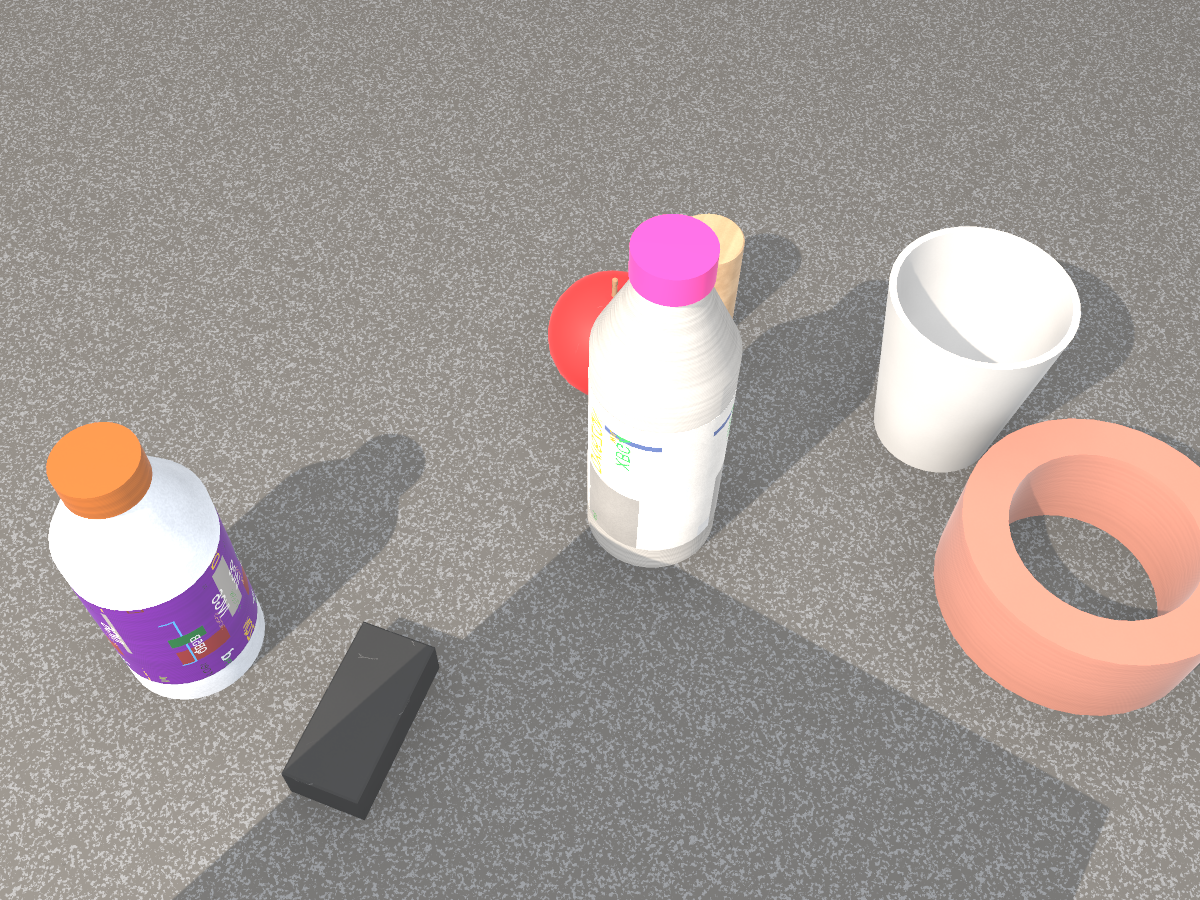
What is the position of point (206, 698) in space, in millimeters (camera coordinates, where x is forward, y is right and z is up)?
(495, -158, -99)

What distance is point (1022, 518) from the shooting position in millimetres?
548

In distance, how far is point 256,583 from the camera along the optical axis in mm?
525

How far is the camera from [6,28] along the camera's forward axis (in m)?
0.729

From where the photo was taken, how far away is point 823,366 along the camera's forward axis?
1.953 feet

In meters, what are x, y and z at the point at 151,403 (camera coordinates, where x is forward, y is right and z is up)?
(0.577, -0.209, 0.022)

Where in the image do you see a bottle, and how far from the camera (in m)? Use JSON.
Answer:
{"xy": [152, 563], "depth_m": 0.419}

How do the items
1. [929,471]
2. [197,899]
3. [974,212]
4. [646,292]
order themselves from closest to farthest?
[646,292], [197,899], [929,471], [974,212]

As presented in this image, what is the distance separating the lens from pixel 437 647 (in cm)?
50.9

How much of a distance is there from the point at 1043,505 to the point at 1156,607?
2.44 inches

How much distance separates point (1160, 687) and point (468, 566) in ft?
0.926

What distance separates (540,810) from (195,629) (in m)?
0.146

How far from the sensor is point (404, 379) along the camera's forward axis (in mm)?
587

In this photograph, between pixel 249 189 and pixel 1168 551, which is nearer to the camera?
pixel 1168 551

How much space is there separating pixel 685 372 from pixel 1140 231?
1.140ft

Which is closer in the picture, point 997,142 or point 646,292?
point 646,292

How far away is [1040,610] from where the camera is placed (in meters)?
0.469

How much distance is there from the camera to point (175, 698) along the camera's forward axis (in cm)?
49.4

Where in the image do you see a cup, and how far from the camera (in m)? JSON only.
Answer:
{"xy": [973, 319], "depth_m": 0.555}
